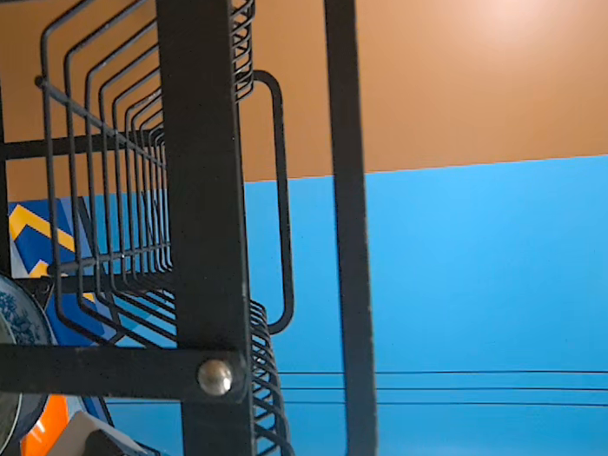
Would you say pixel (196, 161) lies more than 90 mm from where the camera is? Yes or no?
Yes.
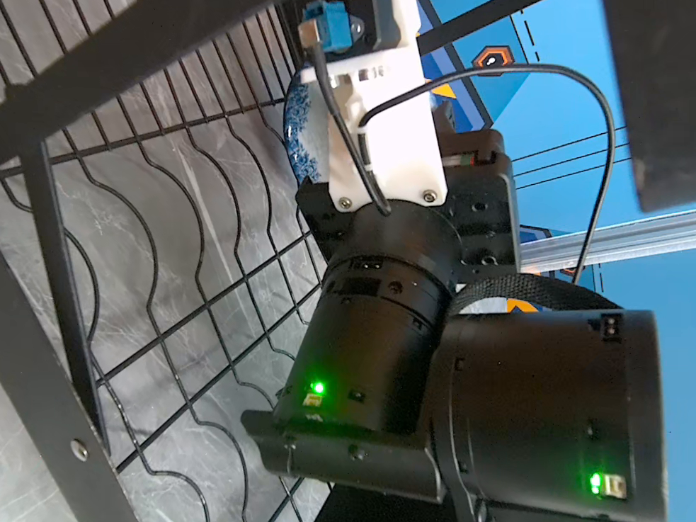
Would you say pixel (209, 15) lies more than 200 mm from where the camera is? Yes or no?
No.
